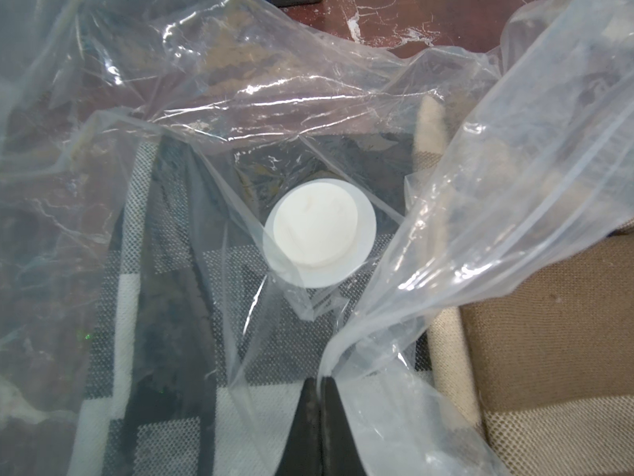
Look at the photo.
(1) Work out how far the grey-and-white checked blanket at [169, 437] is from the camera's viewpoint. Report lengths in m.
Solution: Approximately 0.141 metres.
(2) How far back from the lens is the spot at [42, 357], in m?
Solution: I'd estimate 0.163 metres.
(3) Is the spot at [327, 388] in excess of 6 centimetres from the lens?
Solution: yes
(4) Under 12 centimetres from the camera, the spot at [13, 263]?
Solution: no
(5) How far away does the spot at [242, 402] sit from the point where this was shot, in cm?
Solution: The spot at [242, 402] sits about 14.7 centimetres away.
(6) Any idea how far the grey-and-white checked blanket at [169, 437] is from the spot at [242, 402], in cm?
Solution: Around 4.0 centimetres.
